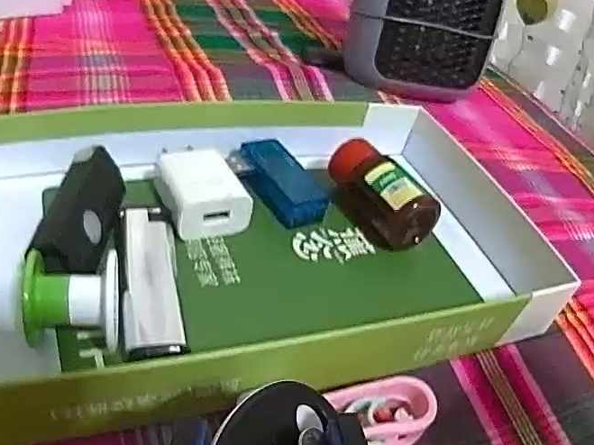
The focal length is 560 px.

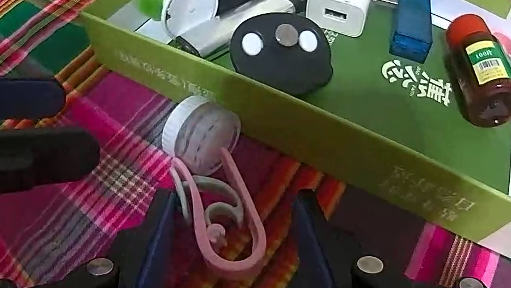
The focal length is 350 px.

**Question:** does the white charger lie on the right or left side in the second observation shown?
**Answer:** Right.

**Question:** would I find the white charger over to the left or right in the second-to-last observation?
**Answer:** Left.

